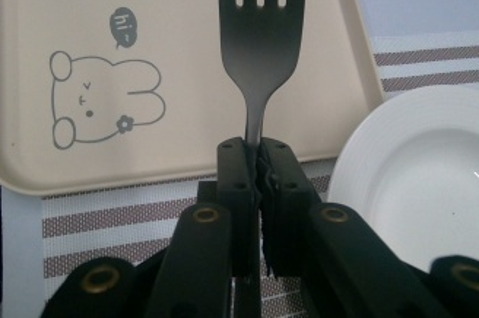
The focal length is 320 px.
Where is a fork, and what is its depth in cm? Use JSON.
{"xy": [260, 28], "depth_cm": 10.7}
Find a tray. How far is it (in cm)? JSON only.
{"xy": [111, 102], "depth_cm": 21.1}
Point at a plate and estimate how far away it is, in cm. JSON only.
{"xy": [434, 172], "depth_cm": 23.2}
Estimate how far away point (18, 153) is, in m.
0.194
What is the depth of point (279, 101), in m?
0.234
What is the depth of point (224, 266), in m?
0.056
